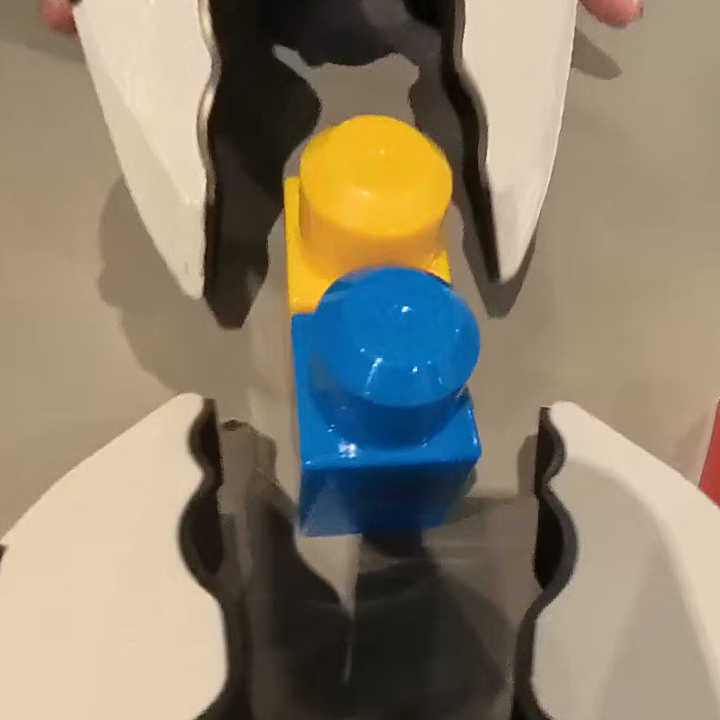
Input: depth of the spot at (x=487, y=237)
Use cm. Round it. Leave out the unit.
Output: 16
Input: What depth does the camera see the spot at (x=121, y=94) at in cm? Round it. Leave out the unit.
Output: 14
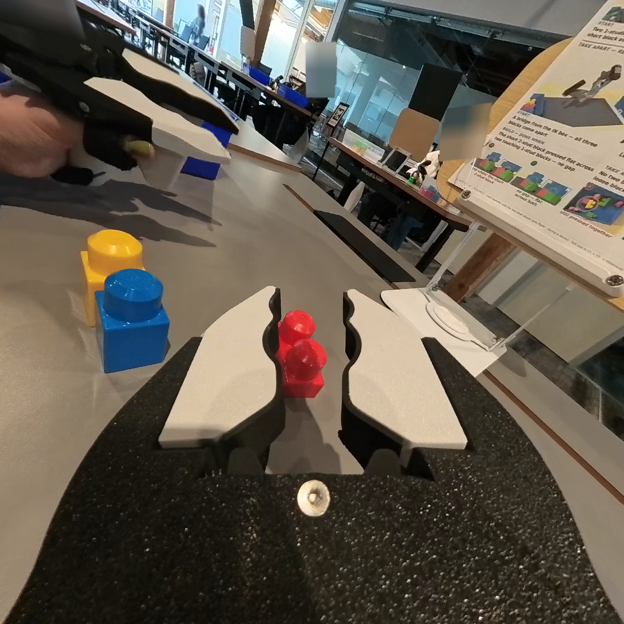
Input: depth of the spot at (x=135, y=16)
Use cm. Round it. Leave out the unit.
Output: 429
Input: What depth does the camera see the spot at (x=395, y=220) at in cm? Round it. Leave out the unit.
Output: 216
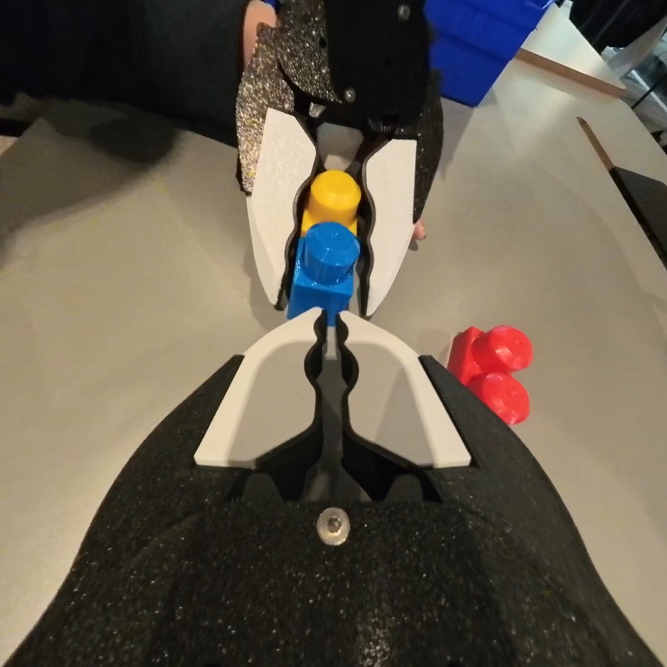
Input: depth of the spot at (x=97, y=136)
Use cm. Round it. Leave out the unit.
Output: 20
Input: What depth does the camera see the spot at (x=242, y=131) at in cm? Round it. Leave out the unit.
Output: 13
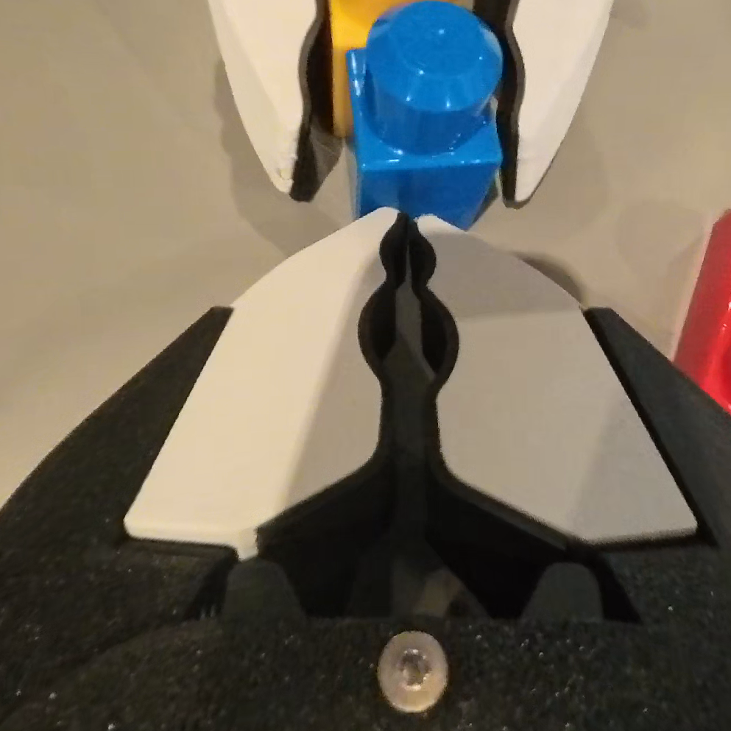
Input: depth of the spot at (x=662, y=189)
Use cm. Round it. Leave out the unit.
Output: 16
Input: What depth does the camera see the spot at (x=409, y=497) at in cm? Round it. Leave out the unit.
Output: 14
